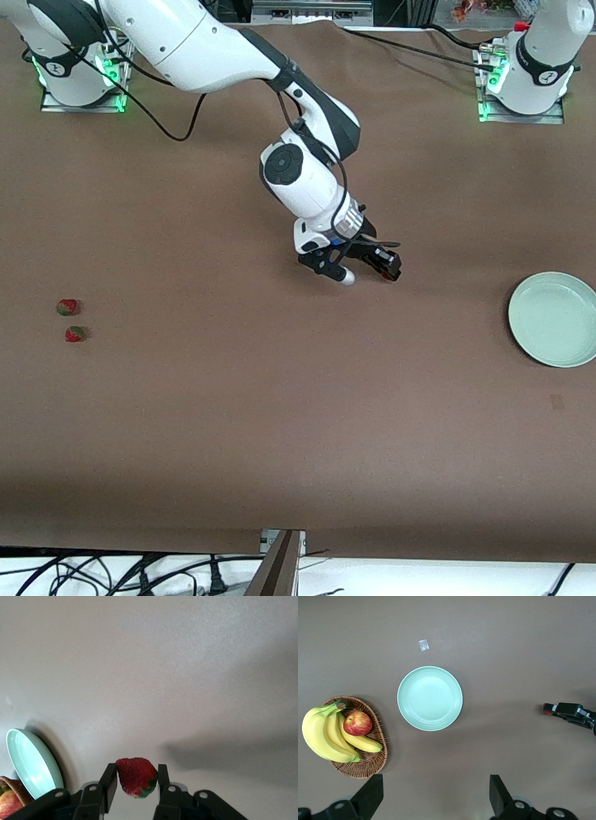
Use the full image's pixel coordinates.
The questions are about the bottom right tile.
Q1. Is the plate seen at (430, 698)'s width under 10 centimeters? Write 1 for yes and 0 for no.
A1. 0

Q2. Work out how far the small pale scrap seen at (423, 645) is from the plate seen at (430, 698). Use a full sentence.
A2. The small pale scrap seen at (423, 645) and the plate seen at (430, 698) sit about 15.8 centimeters from each other.

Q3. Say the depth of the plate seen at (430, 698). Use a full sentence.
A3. From the lens, the plate seen at (430, 698) is about 56.4 centimeters away.

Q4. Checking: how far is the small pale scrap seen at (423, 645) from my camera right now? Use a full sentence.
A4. The depth of the small pale scrap seen at (423, 645) is 53.6 centimeters.

